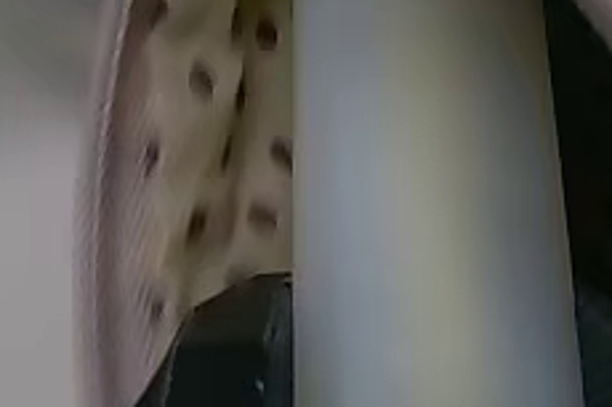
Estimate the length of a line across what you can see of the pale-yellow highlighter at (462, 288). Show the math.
Real span ≈ 2.1 cm
Endpoints: (297, 289), (571, 288)
Span in the image = √((571 − 297)² + (289 − 288)²) = 274 px
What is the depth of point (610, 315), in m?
0.076
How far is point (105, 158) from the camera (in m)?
0.110
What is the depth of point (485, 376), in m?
0.075
